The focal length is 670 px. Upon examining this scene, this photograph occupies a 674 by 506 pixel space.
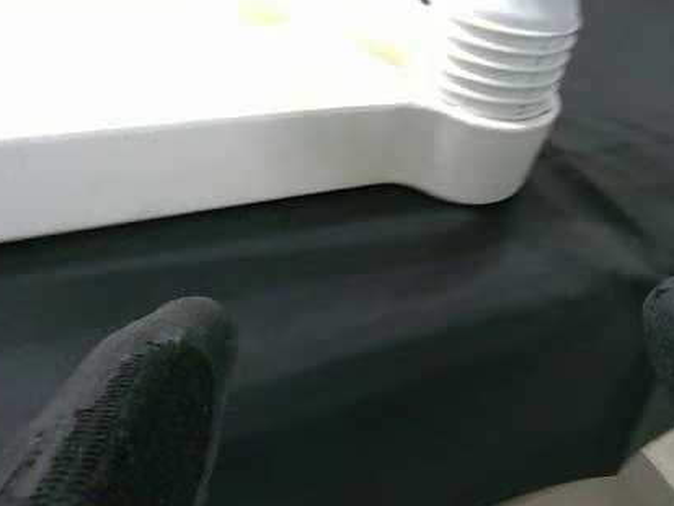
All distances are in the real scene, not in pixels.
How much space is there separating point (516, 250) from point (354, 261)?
0.067 meters

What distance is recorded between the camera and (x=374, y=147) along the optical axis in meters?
0.262

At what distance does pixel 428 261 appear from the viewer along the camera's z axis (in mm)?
254

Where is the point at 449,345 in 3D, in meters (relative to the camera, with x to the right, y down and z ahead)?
(0.041, 0.033, 0.235)

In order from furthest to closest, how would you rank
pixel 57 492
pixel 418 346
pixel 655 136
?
1. pixel 655 136
2. pixel 418 346
3. pixel 57 492

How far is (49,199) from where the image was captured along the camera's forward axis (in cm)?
22.6

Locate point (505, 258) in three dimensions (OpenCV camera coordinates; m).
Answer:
(0.067, 0.002, 0.259)

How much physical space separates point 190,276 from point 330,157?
0.070 meters

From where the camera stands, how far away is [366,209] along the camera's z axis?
270mm

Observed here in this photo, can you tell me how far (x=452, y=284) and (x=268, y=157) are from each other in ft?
0.272

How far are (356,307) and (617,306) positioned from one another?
10.9cm

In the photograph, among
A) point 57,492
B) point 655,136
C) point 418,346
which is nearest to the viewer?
point 57,492

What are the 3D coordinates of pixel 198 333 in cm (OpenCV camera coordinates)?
(-1.7, 1.0, 8.7)

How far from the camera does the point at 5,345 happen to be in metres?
0.209

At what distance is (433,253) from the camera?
0.256 metres

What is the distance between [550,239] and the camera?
0.270 meters

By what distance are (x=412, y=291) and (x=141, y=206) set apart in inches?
3.95

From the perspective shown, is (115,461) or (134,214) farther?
(134,214)

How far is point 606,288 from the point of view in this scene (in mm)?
255

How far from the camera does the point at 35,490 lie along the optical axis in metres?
0.065

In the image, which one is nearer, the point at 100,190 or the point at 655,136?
the point at 100,190

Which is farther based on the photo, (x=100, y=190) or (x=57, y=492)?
(x=100, y=190)
